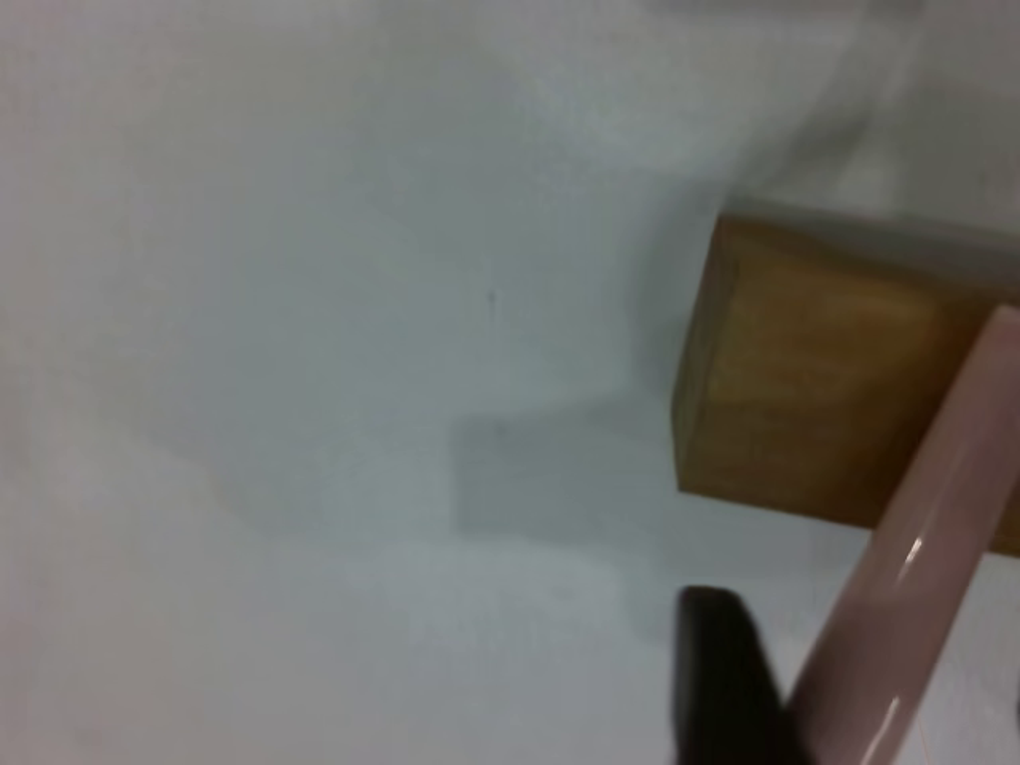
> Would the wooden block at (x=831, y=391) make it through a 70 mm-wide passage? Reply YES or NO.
YES
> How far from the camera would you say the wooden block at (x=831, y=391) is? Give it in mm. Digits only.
120
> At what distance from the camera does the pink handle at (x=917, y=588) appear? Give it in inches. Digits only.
4.4
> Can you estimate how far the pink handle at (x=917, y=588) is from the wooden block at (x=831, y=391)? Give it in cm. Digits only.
2.5
